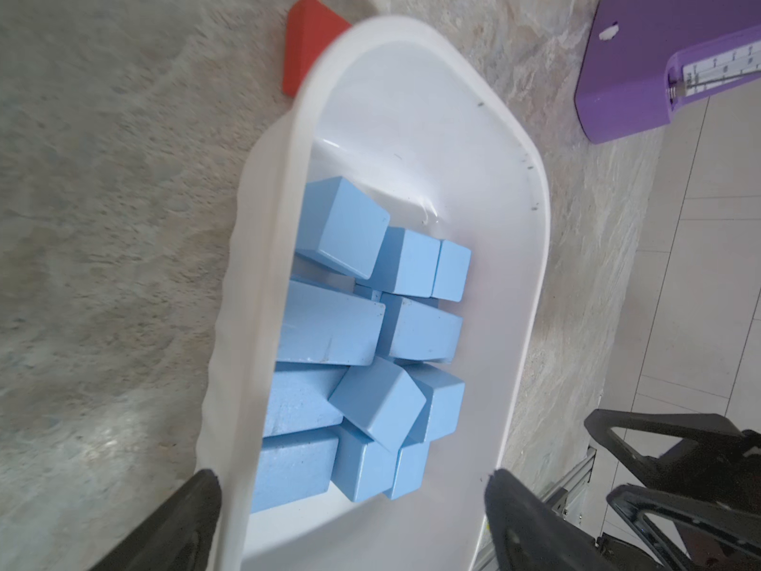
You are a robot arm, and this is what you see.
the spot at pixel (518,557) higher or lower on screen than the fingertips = Lower.
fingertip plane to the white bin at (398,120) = 8.2 centimeters.
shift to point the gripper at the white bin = 1.7 centimeters right / 9.1 centimeters up.
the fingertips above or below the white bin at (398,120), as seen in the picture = Below.
